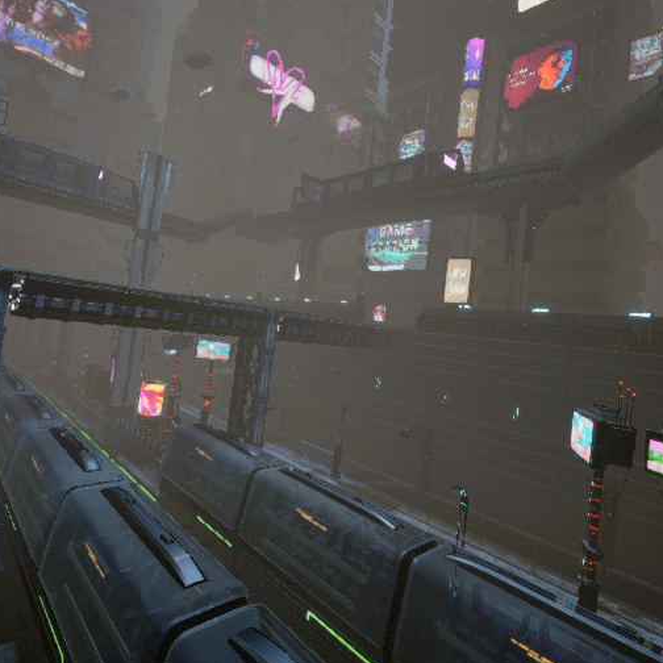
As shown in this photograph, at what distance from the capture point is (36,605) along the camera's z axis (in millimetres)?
14790

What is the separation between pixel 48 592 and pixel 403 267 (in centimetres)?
4190

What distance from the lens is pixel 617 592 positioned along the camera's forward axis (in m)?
20.7

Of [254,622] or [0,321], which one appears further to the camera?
[0,321]

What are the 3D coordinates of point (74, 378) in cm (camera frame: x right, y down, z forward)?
(-3718, 659, 6346)

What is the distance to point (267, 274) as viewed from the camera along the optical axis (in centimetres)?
7763

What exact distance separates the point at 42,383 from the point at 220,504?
176 ft

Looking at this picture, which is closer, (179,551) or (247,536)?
(179,551)

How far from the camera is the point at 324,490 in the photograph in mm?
16419

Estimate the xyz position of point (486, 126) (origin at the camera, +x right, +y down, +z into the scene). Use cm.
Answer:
(2112, -2793, 5511)

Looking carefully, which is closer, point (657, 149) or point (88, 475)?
point (88, 475)

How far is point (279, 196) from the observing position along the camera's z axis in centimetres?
7692

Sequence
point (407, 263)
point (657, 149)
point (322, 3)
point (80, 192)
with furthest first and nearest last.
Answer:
point (322, 3) > point (407, 263) > point (80, 192) > point (657, 149)

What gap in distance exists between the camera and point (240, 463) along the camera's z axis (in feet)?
73.0

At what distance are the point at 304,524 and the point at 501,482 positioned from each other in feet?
56.5

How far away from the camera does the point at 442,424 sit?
103 feet

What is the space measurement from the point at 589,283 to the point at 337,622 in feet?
107

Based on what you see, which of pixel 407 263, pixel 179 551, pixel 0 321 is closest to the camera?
pixel 179 551

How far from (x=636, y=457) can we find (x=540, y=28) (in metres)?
41.8

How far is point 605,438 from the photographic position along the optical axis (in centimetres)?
1273

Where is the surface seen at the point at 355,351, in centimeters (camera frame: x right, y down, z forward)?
(233, 178, 3871)

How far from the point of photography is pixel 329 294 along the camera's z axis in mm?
64570

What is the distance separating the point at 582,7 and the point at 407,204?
25482mm
